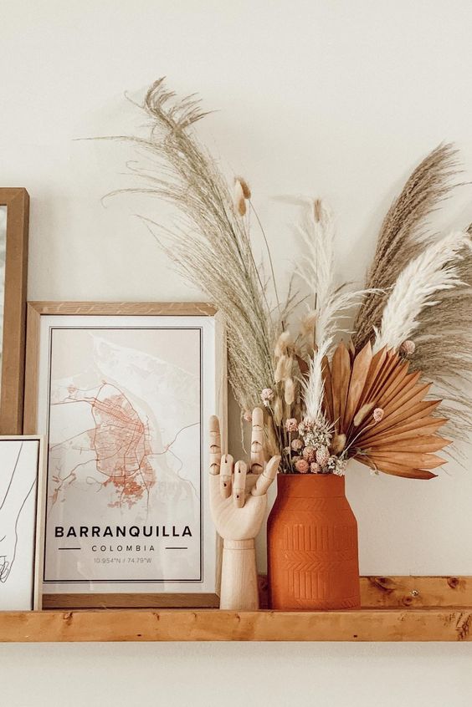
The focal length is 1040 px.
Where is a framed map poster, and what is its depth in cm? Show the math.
Location: (125, 448)
Opposite edges: (118, 305), (133, 603)
Size in the image = sqrt((133 - 118)**2 + (603 - 305)**2) = 298 px
True size ~ 46.7 cm
Distance from the camera = focal length * true size / size in the image = 1040 * 46.7 / 298 = 163.0 cm
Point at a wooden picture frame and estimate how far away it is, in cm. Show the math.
Location: (36, 424)
Opposite edges: (104, 304), (141, 605)
Size in the image = sqrt((141 - 104)**2 + (605 - 304)**2) = 303 px
True size ~ 47.8 cm
Distance from the camera = focal length * true size / size in the image = 1040 * 47.8 / 303 = 164.1 cm
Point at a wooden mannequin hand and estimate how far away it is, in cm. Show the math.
Location: (238, 511)
Opposite edges: (237, 608), (257, 408)
Size in the image = sqrt((257 - 237)**2 + (608 - 408)**2) = 201 px
True size ~ 29.5 cm
Distance from the camera = focal length * true size / size in the image = 1040 * 29.5 / 201 = 152.6 cm
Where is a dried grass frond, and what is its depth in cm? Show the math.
Location: (211, 239)
Opposite edges: (156, 83), (259, 402)
Size in the image = sqrt((259 - 156)**2 + (402 - 83)**2) = 335 px
True size ~ 52.4 cm
Distance from the camera = focal length * true size / size in the image = 1040 * 52.4 / 335 = 162.7 cm
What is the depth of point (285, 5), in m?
1.771
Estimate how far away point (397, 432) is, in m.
1.542
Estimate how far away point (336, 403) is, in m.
1.573
